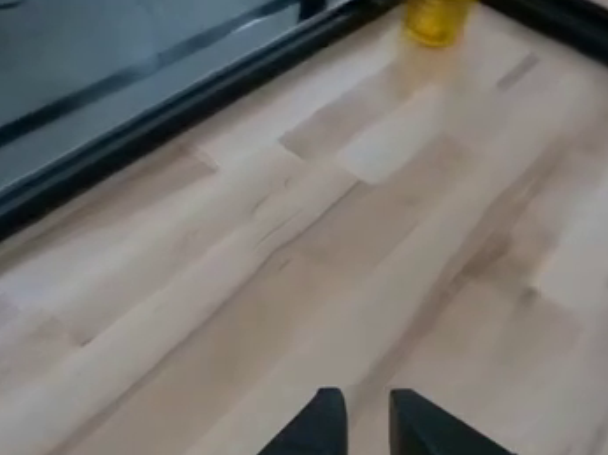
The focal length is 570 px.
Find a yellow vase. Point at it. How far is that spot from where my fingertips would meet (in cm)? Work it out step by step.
Where the fingertips would meet: pixel (370, 412), depth ≈ 11.0 cm
Yellow vase: pixel (424, 23), depth ≈ 54.1 cm
Ahead = object depth - fingertip depth = 54.1 - 11.0 = 43.1 cm
Right of the fingertips ≈ 9.2 cm
Down from the fingertips ≈ -29.5 cm
Total distance = √(ahead² + right² + down²) = √(43.1² + 9.2² + (-29.5)²) = 53.0 cm
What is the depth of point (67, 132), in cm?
160.9
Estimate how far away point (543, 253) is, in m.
0.412
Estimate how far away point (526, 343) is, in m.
0.365
